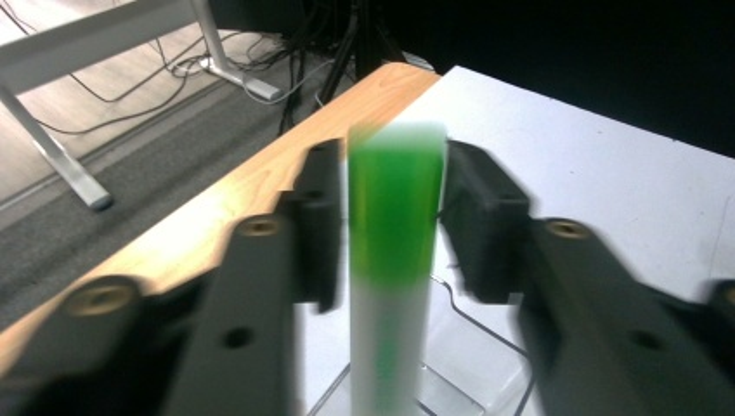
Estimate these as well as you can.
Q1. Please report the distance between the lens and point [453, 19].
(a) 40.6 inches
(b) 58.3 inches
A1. a

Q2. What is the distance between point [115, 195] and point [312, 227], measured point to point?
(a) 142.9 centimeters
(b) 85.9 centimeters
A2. a

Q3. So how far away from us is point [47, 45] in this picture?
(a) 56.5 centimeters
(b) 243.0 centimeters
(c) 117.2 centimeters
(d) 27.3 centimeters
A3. c

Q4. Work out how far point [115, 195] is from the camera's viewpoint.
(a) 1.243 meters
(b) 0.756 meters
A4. a

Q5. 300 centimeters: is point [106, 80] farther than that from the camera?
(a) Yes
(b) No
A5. b

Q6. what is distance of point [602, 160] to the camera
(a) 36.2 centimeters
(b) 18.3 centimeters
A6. a

